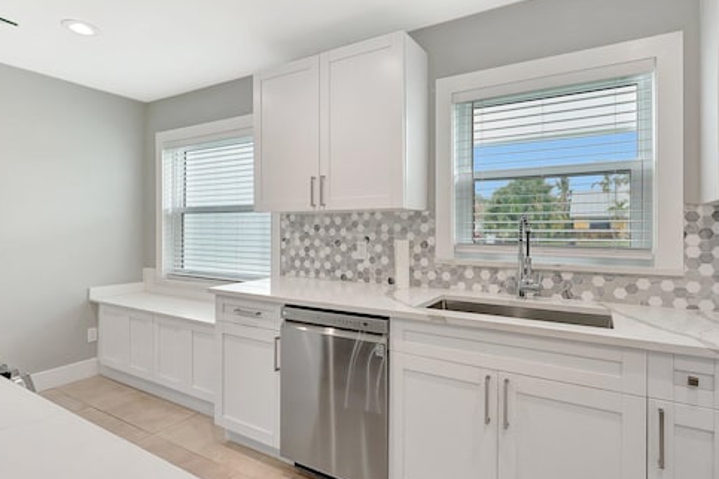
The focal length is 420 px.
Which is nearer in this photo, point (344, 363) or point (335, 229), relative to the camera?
point (344, 363)

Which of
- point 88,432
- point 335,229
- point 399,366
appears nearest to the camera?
point 88,432

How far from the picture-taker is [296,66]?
8.34 feet

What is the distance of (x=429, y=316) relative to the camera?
179 centimetres

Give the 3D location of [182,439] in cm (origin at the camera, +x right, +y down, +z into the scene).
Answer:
(-111, 126, 266)

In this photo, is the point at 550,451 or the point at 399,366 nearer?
the point at 550,451

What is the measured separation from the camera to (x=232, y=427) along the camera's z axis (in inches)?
97.8

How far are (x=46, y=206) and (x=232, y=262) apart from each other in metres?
1.51

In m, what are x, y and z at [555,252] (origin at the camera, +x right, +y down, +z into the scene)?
(1.02, 0.06, 2.14)

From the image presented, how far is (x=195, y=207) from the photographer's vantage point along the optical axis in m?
3.74

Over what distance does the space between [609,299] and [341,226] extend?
5.28 ft

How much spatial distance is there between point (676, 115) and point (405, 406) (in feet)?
5.88

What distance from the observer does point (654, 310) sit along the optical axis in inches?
72.6

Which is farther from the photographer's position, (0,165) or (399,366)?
(0,165)

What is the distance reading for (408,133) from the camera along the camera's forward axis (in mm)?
2238

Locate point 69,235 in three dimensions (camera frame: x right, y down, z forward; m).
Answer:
(-2.41, -0.03, 3.49)

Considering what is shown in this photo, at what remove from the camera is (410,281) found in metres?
2.52

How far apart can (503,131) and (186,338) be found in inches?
99.3

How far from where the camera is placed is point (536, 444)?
1.61 metres

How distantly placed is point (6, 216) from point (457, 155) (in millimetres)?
3297

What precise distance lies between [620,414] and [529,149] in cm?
134

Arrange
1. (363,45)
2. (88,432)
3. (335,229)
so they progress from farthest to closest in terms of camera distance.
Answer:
(335,229), (363,45), (88,432)

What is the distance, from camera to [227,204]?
3.55 meters
